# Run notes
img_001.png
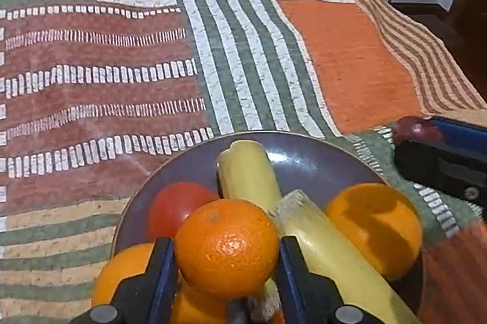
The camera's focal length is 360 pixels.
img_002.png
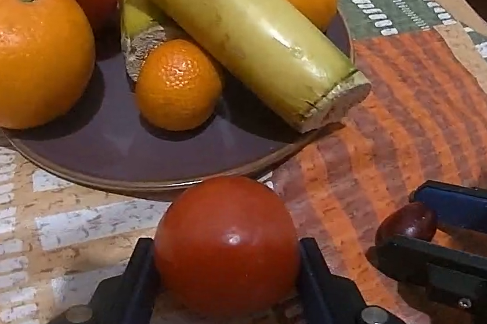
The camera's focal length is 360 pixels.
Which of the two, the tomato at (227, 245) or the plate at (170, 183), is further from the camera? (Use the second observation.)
the plate

